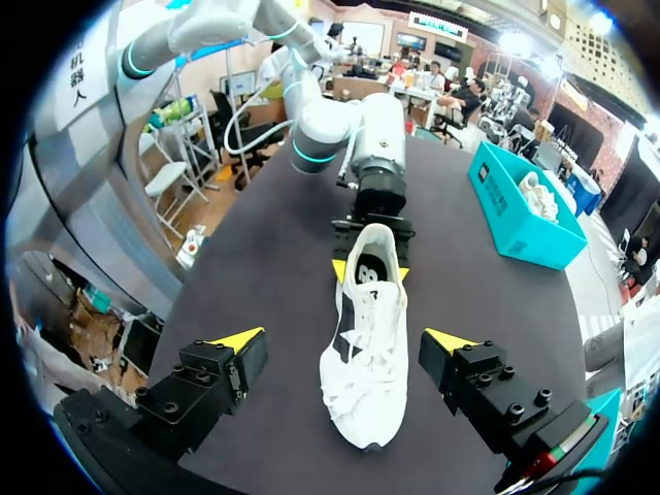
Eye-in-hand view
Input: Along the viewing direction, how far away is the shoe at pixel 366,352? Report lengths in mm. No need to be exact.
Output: 220
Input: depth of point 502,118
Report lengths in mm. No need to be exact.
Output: 2884
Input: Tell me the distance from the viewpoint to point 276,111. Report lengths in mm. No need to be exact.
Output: 2156
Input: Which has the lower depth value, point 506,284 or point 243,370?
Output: point 243,370
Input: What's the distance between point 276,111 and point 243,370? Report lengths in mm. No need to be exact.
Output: 2848
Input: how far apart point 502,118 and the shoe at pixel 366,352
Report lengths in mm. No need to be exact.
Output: 5063
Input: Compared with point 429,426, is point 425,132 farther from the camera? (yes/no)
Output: yes
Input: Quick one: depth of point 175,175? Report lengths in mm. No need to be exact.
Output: 1107
